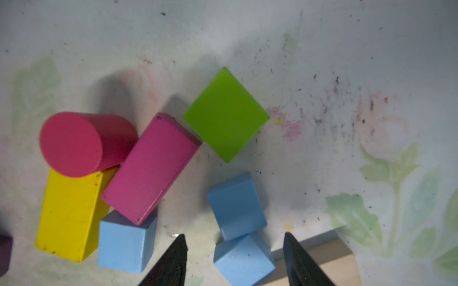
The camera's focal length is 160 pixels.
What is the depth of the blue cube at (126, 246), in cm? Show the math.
True span ≈ 3.1 cm
Opposite edges: (125, 270), (128, 219)
Span in the image = √((128 − 125)² + (270 − 219)²) = 51 px
Distance = focal length × true span / span in the image = 160 × 3.1 / 51 = 9.7 cm
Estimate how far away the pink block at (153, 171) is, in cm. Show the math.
True span ≈ 2.8 cm
Opposite edges: (129, 153), (171, 184)
Span in the image = √((171 − 129)² + (184 − 153)²) = 52 px
Distance = focal length × true span / span in the image = 160 × 2.8 / 52 = 8.6 cm
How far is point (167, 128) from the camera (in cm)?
8.9
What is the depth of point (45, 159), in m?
0.077
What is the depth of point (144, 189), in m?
0.094
